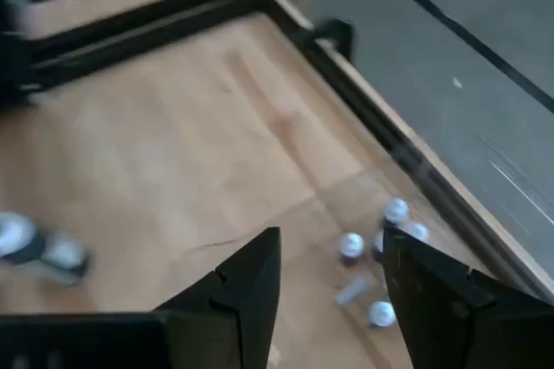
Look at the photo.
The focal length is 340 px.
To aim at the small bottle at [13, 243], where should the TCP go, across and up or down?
0.211 metres to the left, then 0.065 metres down
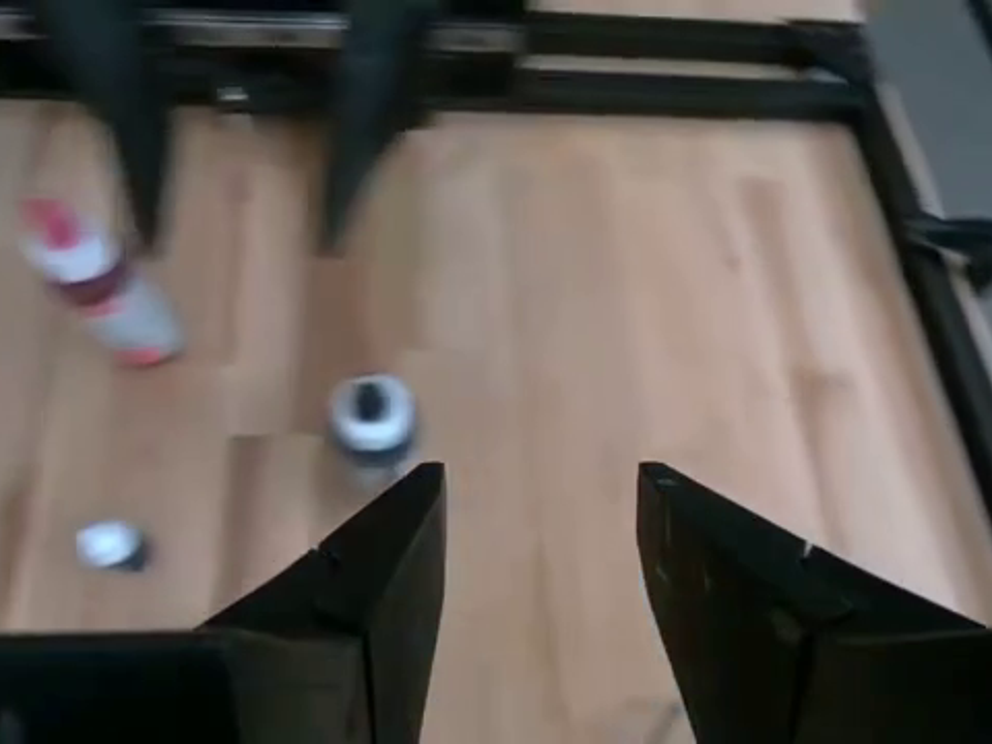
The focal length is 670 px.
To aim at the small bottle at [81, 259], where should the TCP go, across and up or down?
0.175 metres to the left, then 0.004 metres up
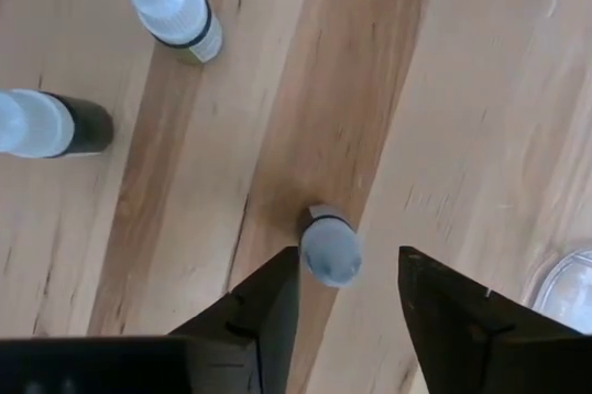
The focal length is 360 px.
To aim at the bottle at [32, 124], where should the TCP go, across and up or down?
0.082 metres to the left, then 0.042 metres up
